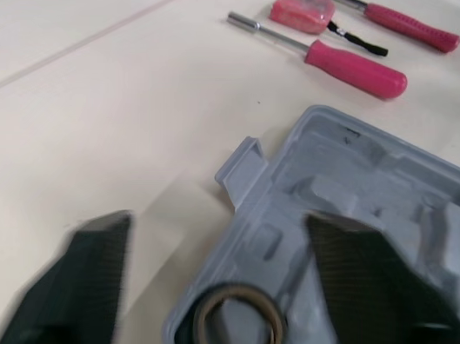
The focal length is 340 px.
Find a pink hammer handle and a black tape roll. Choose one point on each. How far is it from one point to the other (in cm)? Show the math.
Pink hammer handle: at (365, 74), depth ≈ 29.0 cm
Black tape roll: at (250, 294), depth ≈ 15.8 cm
Offset in the image plane ≈ 19.3 cm
Depth offset = 29.0 − 15.8 = 13.2 cm
Total distance = √(offset in the image plane² + depth offset²) = √(19.3² + 13.2²) = 23.4 cm
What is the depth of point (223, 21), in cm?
34.2
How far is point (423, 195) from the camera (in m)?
0.215
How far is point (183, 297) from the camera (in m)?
0.150
